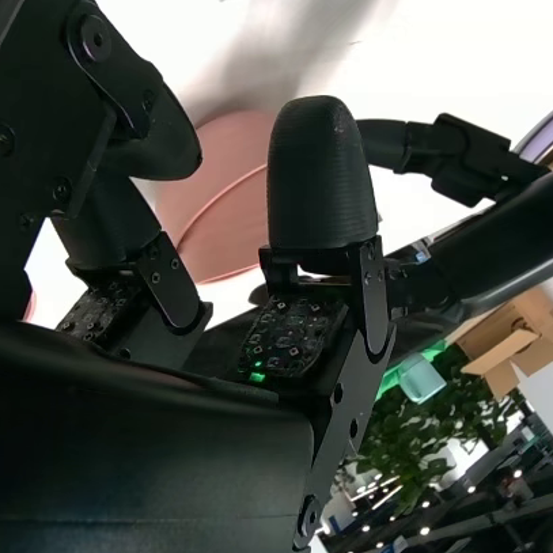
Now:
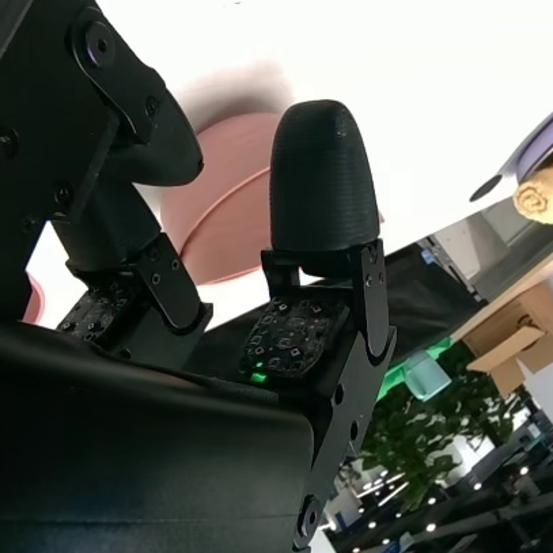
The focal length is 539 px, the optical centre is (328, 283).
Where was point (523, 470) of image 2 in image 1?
[517, 473]
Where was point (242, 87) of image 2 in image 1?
[238, 84]
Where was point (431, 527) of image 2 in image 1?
[425, 531]
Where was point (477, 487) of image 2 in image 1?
[471, 490]
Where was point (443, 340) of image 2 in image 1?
[438, 343]
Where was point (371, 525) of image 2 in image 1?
[365, 528]
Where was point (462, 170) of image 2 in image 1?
hidden
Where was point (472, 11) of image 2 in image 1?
[469, 11]
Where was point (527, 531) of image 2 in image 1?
[521, 535]
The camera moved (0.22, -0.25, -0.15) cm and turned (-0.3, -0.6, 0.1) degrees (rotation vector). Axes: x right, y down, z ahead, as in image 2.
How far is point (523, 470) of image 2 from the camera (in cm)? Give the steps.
In image 1: (517, 473)
Lens distortion: small
With the camera's turn undone = (517, 473) rotated by (0.3, 0.6, -0.1) degrees = (523, 470)
Shift in x = 523 − 523 = 0 px, too small to triangulate
Depth ≈ 410.6 cm
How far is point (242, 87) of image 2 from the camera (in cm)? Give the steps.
In image 1: (238, 84)
Lens distortion: small
With the camera's turn undone = (238, 84) rotated by (0.3, 0.6, -0.1) degrees = (243, 81)
Shift in y = 81 − 87 = -6 px, too small to triangulate
Depth ≈ 29.2 cm
